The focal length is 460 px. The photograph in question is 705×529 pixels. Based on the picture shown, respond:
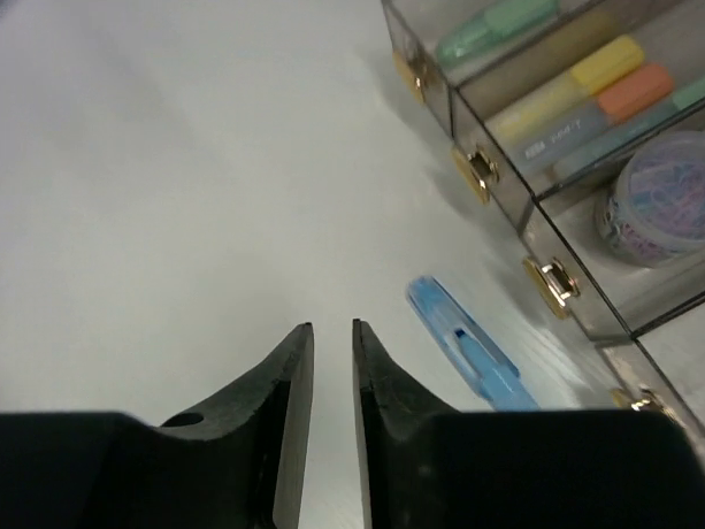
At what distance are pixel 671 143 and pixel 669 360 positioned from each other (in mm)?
118

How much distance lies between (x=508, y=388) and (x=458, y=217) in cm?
11.1

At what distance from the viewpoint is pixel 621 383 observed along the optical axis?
25.3 centimetres

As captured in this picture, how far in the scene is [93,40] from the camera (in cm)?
41.9

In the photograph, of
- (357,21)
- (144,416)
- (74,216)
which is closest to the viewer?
(144,416)

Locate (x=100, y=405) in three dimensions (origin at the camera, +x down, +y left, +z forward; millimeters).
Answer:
(107, 191, 338)

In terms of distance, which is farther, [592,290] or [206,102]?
[206,102]

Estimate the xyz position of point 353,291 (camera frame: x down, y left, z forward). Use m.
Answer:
(0.018, -0.001, 0.307)

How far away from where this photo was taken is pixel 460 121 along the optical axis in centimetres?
26.8

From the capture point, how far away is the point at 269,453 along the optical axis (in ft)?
0.22

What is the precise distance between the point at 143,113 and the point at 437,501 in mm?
426

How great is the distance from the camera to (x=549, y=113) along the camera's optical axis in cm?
28.4

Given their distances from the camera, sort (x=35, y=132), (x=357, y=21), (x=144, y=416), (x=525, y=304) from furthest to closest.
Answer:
(x=35, y=132), (x=357, y=21), (x=144, y=416), (x=525, y=304)

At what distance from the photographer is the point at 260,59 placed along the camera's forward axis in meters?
0.37

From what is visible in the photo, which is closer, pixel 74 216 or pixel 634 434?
pixel 634 434

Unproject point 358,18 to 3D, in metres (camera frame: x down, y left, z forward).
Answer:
(-0.189, -0.004, 0.352)

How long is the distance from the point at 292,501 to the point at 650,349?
242mm

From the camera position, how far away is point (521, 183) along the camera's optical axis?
228 millimetres

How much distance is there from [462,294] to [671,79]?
176 mm

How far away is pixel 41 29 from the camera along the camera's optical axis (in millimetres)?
441

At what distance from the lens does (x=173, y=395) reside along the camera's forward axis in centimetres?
32.4

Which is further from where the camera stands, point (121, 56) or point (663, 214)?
point (121, 56)

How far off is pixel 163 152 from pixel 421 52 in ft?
0.74
